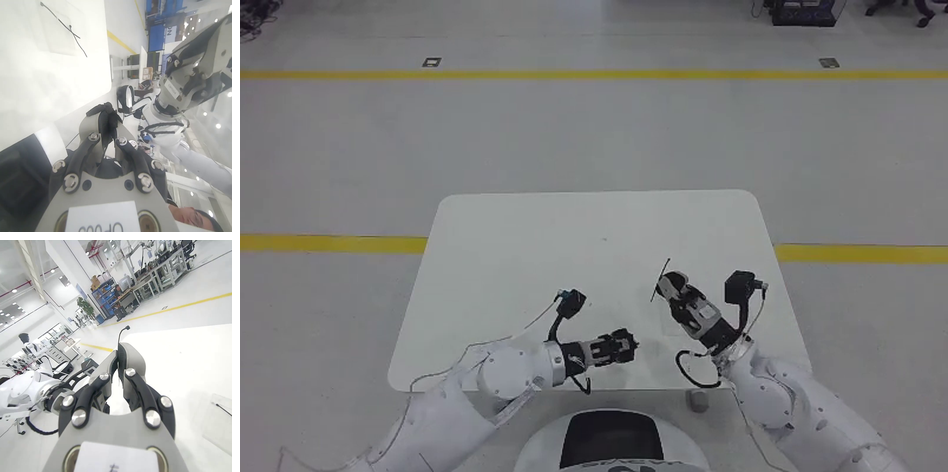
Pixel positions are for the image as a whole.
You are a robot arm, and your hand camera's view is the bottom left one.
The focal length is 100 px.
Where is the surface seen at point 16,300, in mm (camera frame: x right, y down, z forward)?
(-5775, -3253, 5564)

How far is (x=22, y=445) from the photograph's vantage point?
1.86 meters

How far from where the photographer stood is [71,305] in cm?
604.9

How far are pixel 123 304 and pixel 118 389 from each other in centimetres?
416.0

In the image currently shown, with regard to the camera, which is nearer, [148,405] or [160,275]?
[148,405]

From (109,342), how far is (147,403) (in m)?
2.92

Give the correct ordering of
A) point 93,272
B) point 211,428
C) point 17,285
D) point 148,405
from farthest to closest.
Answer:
1. point 17,285
2. point 93,272
3. point 211,428
4. point 148,405

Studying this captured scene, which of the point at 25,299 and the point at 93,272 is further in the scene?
the point at 25,299

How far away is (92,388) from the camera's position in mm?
75

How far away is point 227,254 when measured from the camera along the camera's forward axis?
7.732 feet

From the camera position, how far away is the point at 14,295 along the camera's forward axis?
5.53 meters

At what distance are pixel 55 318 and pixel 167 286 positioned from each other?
638.8cm

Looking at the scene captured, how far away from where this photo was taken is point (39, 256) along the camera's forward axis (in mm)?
4394

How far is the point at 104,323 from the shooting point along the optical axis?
5.12 m

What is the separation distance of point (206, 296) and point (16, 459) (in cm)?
432.4

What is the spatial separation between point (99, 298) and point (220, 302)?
4123 mm

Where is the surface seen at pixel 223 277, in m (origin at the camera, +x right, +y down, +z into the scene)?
(2.208, -1.609, 1.833)

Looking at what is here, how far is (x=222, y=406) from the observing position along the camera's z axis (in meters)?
0.25

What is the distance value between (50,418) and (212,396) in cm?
248.4

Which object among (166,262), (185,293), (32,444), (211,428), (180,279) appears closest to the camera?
(211,428)

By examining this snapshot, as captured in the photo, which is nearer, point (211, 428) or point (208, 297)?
point (211, 428)

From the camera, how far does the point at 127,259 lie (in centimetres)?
354.8

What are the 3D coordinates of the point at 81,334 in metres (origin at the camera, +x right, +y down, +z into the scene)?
(-2.059, -1.302, 5.783)
